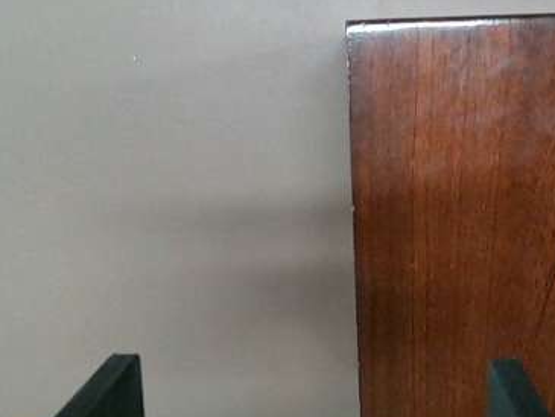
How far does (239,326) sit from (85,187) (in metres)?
0.21

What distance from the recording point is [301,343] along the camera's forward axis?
61.5cm

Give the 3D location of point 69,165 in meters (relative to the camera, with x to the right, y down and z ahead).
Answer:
(-0.204, -0.043, 0.599)

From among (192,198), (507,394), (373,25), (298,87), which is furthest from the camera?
(192,198)

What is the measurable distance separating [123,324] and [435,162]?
1.331 ft

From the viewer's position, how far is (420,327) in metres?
0.38

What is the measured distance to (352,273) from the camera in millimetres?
592

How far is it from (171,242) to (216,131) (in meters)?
0.12

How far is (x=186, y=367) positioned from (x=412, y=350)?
32.1cm

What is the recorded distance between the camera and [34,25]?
0.57 meters

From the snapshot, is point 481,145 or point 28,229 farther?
point 28,229

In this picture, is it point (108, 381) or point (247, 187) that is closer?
point (108, 381)

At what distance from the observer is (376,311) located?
0.38 meters

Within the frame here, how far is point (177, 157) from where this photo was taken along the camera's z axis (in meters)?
0.58

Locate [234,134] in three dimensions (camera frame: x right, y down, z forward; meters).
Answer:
(-0.040, -0.072, 0.574)

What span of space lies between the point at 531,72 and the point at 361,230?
0.458 feet

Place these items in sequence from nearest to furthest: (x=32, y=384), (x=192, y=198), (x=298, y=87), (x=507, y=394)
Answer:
(x=507, y=394) < (x=298, y=87) < (x=192, y=198) < (x=32, y=384)

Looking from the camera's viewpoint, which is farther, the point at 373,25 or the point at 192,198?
the point at 192,198

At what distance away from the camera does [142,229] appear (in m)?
0.61

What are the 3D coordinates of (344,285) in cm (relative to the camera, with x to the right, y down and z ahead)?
(6.8, 7.7, 59.6)

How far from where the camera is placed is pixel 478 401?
38.5cm

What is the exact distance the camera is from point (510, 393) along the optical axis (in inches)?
5.02

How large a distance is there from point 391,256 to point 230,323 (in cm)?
29.2
